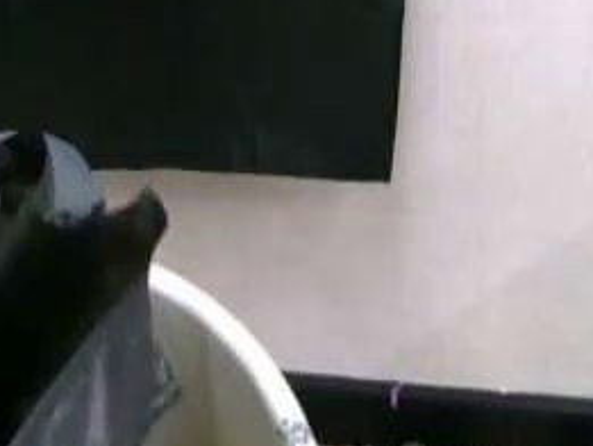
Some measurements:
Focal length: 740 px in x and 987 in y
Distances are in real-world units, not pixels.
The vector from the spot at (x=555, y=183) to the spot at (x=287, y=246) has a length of 167 millimetres.
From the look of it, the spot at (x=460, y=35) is 409 millimetres from the camera.
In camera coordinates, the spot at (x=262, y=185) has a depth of 473 millimetres.
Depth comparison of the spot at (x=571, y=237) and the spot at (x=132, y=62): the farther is the spot at (x=571, y=237).
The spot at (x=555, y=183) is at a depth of 447 millimetres.
